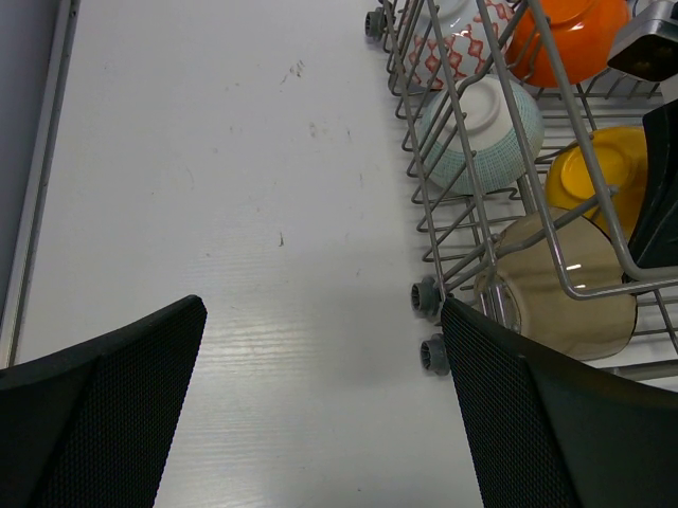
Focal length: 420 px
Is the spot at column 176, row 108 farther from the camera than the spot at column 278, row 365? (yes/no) yes
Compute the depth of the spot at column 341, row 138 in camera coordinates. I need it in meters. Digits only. 0.448
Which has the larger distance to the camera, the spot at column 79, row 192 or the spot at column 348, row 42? spot at column 348, row 42
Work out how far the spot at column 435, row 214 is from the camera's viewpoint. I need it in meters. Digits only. 0.421
